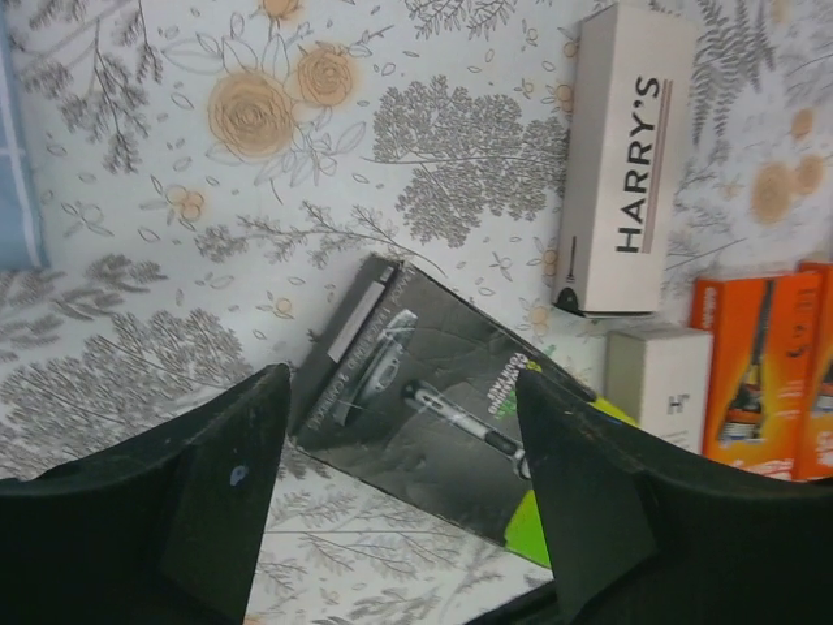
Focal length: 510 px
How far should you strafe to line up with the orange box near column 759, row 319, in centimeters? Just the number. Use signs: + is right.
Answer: 25.1
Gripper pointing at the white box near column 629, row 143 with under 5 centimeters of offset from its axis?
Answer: no
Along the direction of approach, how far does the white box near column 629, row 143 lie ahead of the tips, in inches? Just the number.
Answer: 6.7
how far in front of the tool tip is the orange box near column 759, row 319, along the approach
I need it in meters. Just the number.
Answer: 0.147
